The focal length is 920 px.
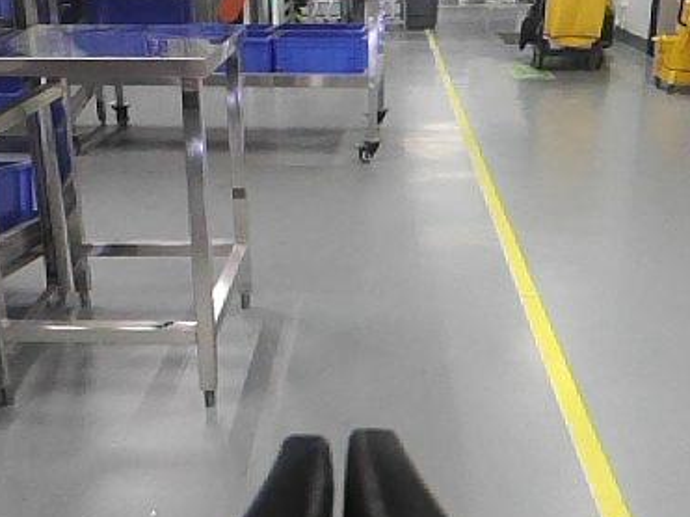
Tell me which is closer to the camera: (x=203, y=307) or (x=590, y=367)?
(x=203, y=307)

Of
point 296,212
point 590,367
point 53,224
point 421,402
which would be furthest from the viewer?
point 296,212

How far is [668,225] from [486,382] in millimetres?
1448

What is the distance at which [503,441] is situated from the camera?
1.934 metres

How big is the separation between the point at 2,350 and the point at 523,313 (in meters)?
1.362

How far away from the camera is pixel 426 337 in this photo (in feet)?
7.939

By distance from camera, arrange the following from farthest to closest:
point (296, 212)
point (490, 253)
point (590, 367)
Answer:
point (296, 212) > point (490, 253) > point (590, 367)

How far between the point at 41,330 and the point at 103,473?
398mm

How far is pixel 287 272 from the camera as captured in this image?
2844mm

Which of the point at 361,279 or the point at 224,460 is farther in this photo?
the point at 361,279

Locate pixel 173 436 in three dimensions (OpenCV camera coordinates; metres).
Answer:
(-0.362, 0.378, 1.960)

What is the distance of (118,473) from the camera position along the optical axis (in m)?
1.829

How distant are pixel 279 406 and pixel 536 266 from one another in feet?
3.816

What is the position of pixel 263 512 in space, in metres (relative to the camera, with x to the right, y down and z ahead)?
(-0.008, 0.026, 0.095)

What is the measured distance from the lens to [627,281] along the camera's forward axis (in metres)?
2.788

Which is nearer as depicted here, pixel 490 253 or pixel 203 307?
pixel 203 307

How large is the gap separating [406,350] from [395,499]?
2.264 m

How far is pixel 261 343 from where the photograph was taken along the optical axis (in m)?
2.379

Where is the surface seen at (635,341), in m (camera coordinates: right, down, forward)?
(0.755, 0.215, 2.399)

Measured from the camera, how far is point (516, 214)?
341.2 centimetres

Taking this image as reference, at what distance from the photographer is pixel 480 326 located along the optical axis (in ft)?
8.156

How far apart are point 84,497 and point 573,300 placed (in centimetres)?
150.4

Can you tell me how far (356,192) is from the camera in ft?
12.062
